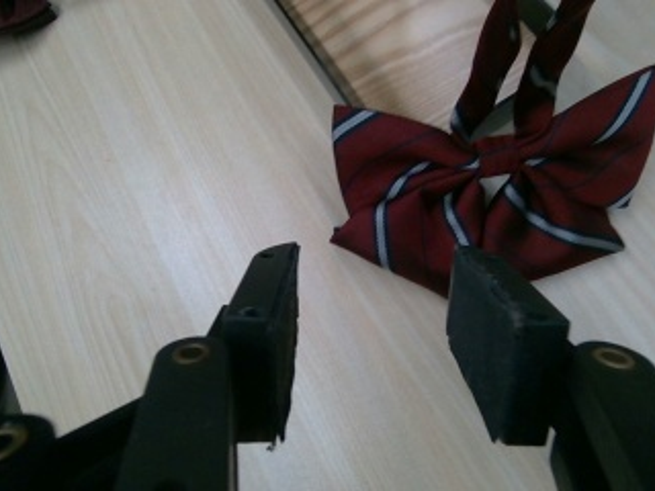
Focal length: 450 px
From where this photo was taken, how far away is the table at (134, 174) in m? 0.251 meters
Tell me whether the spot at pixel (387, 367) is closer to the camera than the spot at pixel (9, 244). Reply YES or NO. YES
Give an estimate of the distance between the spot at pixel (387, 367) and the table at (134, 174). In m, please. 0.174 meters
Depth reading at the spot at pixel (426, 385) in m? 0.206 meters
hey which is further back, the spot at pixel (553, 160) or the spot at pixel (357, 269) the spot at pixel (357, 269)
